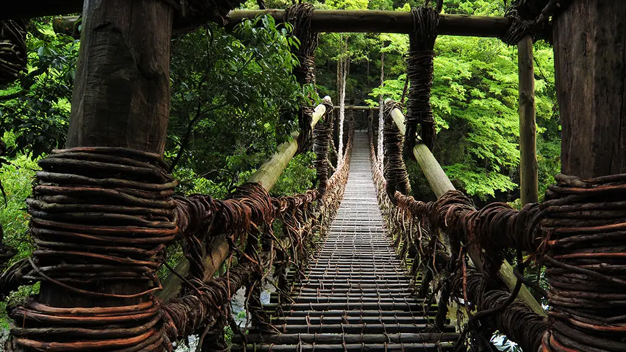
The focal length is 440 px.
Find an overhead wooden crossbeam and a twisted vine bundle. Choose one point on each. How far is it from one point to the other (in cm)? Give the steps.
Overhead wooden crossbeam: at (394, 24), depth ~ 333.6 cm
Twisted vine bundle: at (303, 61), depth ~ 342.6 cm
Offset across the image ~ 75.8 cm
Depth offset = 342.6 - 333.6 = 9.0 cm
Straight-line distance = sqrt(offset across the image**2 + depth offset**2) = sqrt(75.8**2 + 9.0**2) = 76.3 cm
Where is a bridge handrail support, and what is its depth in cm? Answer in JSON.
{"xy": [446, 186], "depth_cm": 296.6}
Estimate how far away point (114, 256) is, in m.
1.249
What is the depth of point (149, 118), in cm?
138.0
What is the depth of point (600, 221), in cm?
120.5
